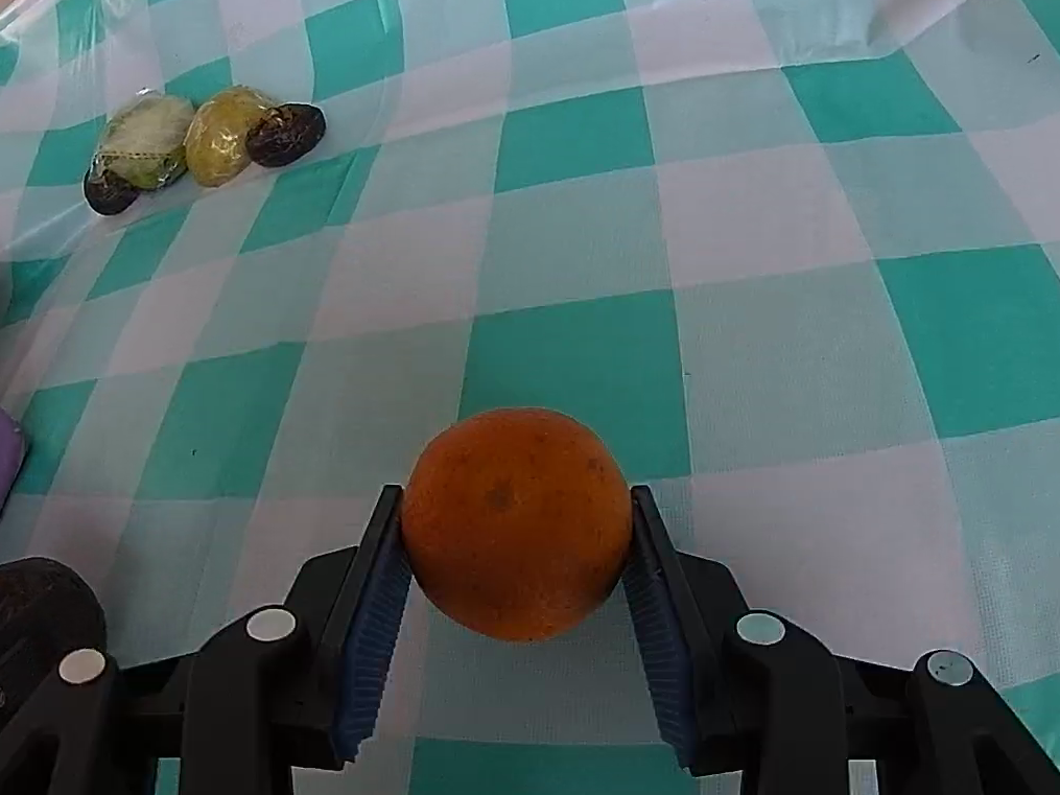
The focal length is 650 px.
Q: To give the dark brown round fruit @ (293, 127) more sideways clearance from the orange @ (514, 505), which way should the dark brown round fruit @ (293, 127) be slid in the image, right or left?
1. right 2. left
A: 2. left
Q: Where should a robot be, right or left of the dark brown round fruit @ (293, 127), to push it away from the side edge of the picture it's nearest?
1. right 2. left
A: 2. left
Q: If a scanner read this picture from top to bottom, which of the dark brown round fruit @ (293, 127) or the orange @ (514, 505) would get scanned first?
1. the dark brown round fruit 2. the orange
A: 1. the dark brown round fruit
Q: Using top-left origin pixel coordinates, which of the dark brown round fruit @ (293, 127) or the orange @ (514, 505) has the maximum vertical coordinate?
1. the orange 2. the dark brown round fruit
A: 1. the orange
Q: Does the dark brown round fruit @ (293, 127) miss out on being the less distant of it and the orange @ (514, 505) from the lens?
1. yes 2. no
A: 1. yes
Q: Suppose scene points in front of the lens get negative z values. Which object's z is the maximum of the two, the dark brown round fruit @ (293, 127) or the orange @ (514, 505)?
1. the dark brown round fruit 2. the orange
A: 2. the orange
